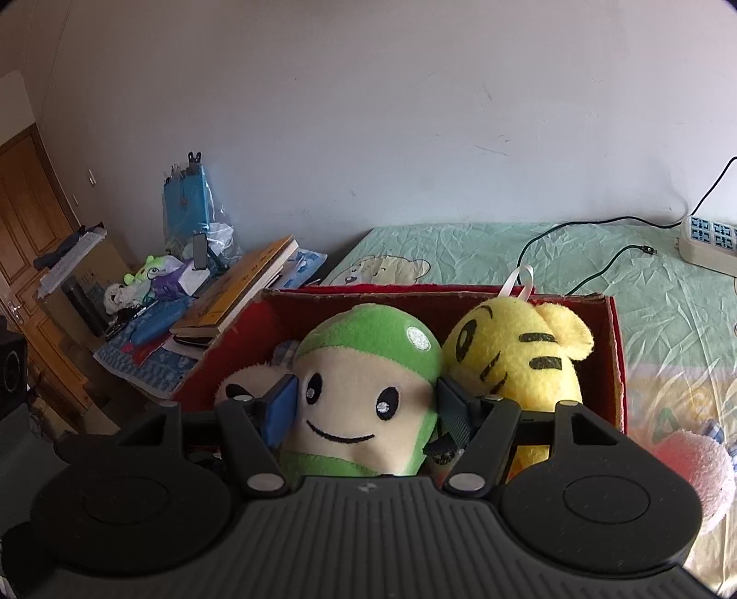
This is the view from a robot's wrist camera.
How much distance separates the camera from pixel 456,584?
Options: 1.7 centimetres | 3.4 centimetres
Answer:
3.4 centimetres
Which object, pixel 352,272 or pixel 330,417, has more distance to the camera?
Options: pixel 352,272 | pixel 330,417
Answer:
pixel 352,272
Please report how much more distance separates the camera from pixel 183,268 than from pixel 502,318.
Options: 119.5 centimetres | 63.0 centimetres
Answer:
63.0 centimetres
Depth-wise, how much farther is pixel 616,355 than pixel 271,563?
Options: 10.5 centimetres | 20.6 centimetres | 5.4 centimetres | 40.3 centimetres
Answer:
10.5 centimetres
